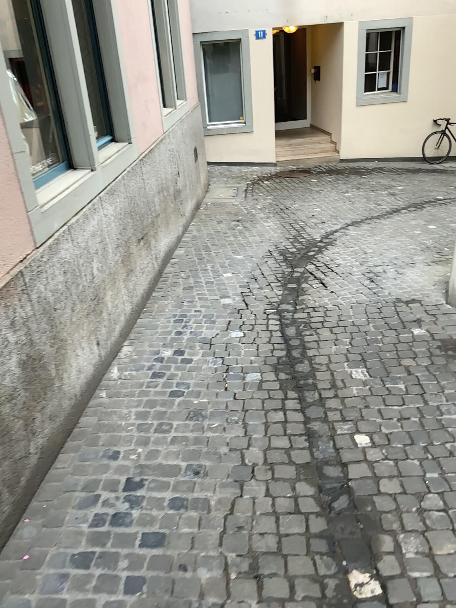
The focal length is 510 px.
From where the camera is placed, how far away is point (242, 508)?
6.98ft

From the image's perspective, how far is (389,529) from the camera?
1.98 meters

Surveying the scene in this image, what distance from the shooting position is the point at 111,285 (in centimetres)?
348

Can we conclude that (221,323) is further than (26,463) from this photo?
Yes

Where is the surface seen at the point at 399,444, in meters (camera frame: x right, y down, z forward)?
(0.83, 0.71, 2.43)

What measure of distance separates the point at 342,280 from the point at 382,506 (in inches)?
107

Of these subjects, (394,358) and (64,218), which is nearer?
(64,218)

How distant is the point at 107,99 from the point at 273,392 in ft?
8.69

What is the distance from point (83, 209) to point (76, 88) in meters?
0.77

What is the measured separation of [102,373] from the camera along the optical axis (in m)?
3.18

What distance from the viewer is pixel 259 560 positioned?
1.87m

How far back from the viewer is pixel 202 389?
304cm

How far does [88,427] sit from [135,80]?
3026 millimetres

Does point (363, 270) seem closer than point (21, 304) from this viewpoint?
No

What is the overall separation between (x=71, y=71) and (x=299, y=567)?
2.92m

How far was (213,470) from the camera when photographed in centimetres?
236

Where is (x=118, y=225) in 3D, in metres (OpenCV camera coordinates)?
(-0.79, -0.52, 3.69)

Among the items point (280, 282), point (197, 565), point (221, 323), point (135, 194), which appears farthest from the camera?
point (280, 282)

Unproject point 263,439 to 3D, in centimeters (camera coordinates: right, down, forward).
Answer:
(19, 72, 256)

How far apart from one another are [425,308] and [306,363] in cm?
121

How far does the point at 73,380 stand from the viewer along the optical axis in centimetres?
272

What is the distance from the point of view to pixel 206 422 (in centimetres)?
271

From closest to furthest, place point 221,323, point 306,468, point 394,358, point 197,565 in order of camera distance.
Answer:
point 197,565, point 306,468, point 394,358, point 221,323
